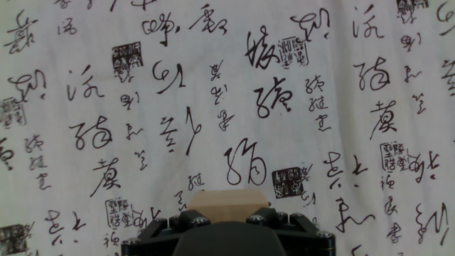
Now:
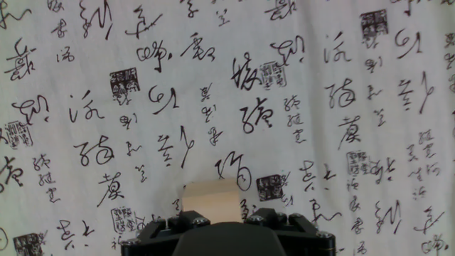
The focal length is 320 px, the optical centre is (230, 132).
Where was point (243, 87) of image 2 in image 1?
[258, 66]
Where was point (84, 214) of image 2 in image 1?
[76, 204]
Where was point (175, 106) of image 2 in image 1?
[181, 85]
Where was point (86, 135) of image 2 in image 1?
[83, 115]
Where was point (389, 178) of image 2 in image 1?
[433, 176]
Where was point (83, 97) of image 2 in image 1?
[82, 73]
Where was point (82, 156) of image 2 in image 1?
[77, 138]
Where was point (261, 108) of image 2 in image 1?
[279, 89]
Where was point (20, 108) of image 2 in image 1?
[16, 83]
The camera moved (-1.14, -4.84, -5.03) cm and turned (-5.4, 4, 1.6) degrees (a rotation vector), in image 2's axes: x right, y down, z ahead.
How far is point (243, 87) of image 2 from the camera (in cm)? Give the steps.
Same point in image 1: (258, 66)
Lens distortion: small
Without the rotation = (258, 66) rotated by (5.4, -4, -1.6) degrees = (234, 34)
Parallax in y = 34 - 87 = -53 px
Pixels from centre = 34 - 132 = -98 px
Depth = (focal length × move down - pixels from centre × move ahead) / parallax = (320 × (-4.84) - (-98) × (-5.03)) / (-53) = (-1548.8 - 492.94) / (-53) = -2041.74 / (-53) = 38.5 cm
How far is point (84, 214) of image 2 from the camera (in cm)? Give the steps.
Same point in image 1: (76, 204)
Lens distortion: small
Without the rotation = (76, 204) rotated by (5.4, -4, -1.6) degrees = (52, 180)
Parallax in y = 180 - 214 = -34 px
Pixels from centre = 180 - 132 = 48 px
Depth = (focal length × move down - pixels from centre × move ahead) / parallax = (320 × (-4.84) - 48 × (-5.03)) / (-34) = (-1548.8 - (-241.44)) / (-34) = -1307.36 / (-34) = 38.5 cm
